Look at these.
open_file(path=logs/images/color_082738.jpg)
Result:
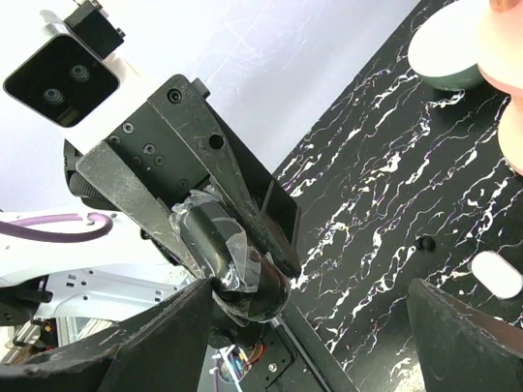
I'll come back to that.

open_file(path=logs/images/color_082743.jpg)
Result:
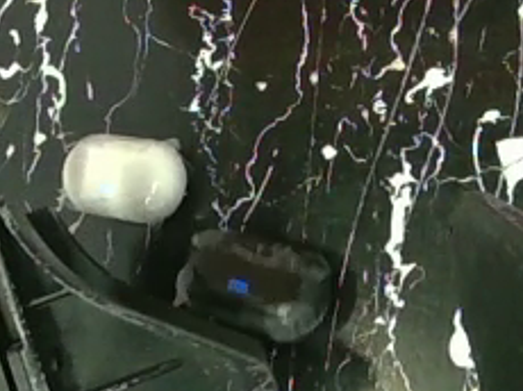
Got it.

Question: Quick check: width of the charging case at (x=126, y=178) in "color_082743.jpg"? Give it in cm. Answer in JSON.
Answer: {"estimate_cm": 3.9}

